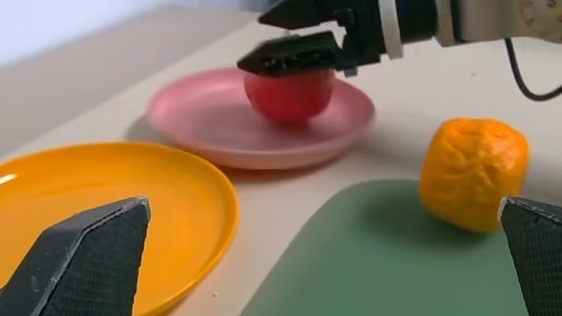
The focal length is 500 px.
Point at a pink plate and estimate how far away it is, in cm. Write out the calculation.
Position in the image: (207, 124)
Edges: (147, 109), (368, 132)
Size in pixels = sqrt((368 - 147)^2 + (132 - 109)^2) = 222 px
Physical size ≈ 18.7 cm
Distance = focal length * physical size / size in pixels = 500 * 18.7 / 222 = 42.1 cm
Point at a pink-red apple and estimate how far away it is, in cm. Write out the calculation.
Position in the image: (289, 94)
Edges: (250, 100), (331, 98)
Size in pixels = sqrt((331 - 250)^2 + (100 - 98)^2) = 81 px
Physical size ≈ 6.7 cm
Distance = focal length * physical size / size in pixels = 500 * 6.7 / 81 = 41.4 cm
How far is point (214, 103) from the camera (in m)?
0.474
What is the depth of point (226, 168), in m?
0.382
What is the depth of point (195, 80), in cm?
49.4
